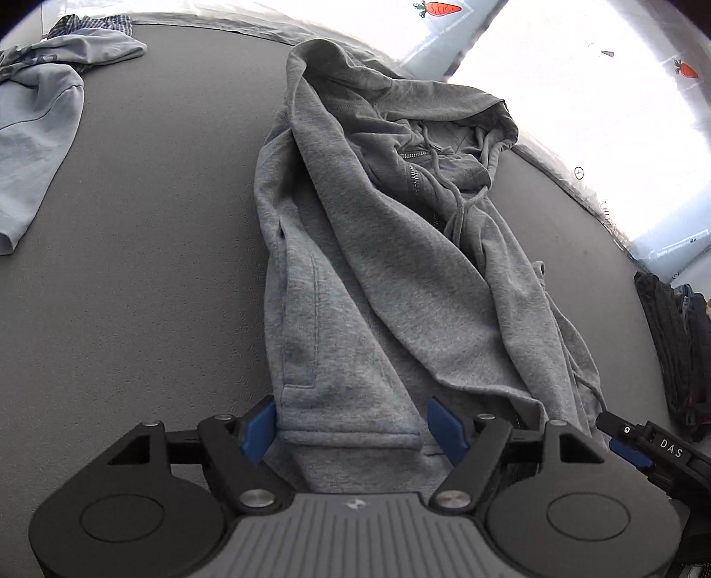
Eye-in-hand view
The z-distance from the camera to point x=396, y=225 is 8.5 inches.
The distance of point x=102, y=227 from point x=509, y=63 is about 24.2 inches.
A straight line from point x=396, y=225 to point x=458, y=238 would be 2.8 inches long.
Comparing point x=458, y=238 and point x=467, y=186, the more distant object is point x=467, y=186.
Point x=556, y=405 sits 7.3 inches from the camera.
